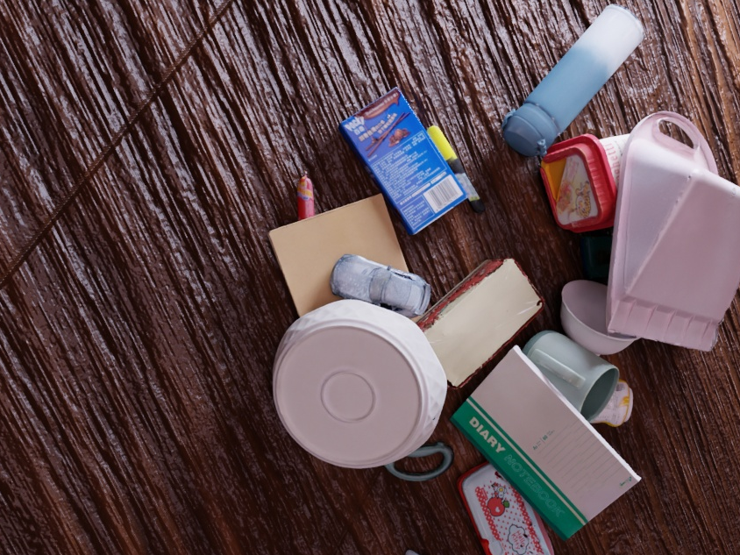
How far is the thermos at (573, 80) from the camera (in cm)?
101.6
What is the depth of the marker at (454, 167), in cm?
100.3
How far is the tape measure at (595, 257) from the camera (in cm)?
106.4
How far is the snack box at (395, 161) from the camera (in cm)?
97.4
